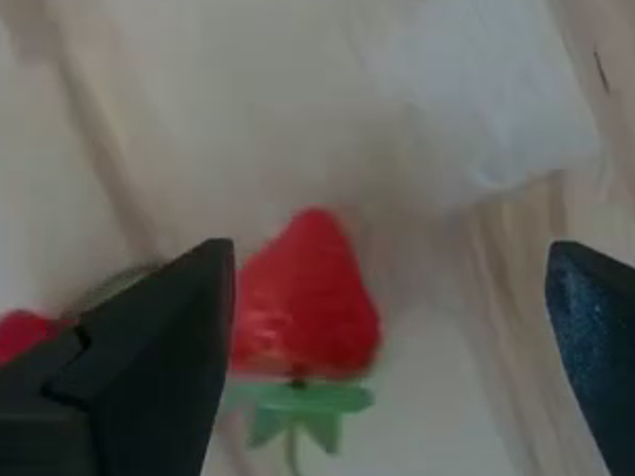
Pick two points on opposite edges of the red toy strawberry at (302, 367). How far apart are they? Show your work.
Actual size ≈ 5.9 cm
Opposite edges: (291, 474), (320, 209)
Size in the image = √((320 - 291)² + (474 - 209)²) = 267 px
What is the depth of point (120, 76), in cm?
14.7
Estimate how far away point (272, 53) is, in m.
0.145
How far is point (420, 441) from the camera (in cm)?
14.6
